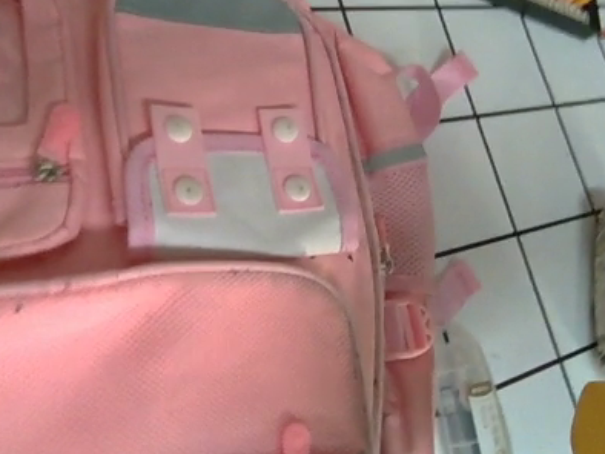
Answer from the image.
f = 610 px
Of the two upright gridlines in a rule-of-thirds overlay, which one, right or left, is more distant from the pink strap buckle located at (x=178, y=141)? Right.
In the camera's image, would moving the smooth grey strip located at (x=393, y=157) straight to the left head it toward the pink strap buckle located at (x=178, y=141)? Yes.
Suppose a grasp at the current spot misses the smooth grey strip located at (x=393, y=157). Seen from the camera, which side of the smooth grey strip located at (x=393, y=157) did the empty grasp land on, right or left? Left.
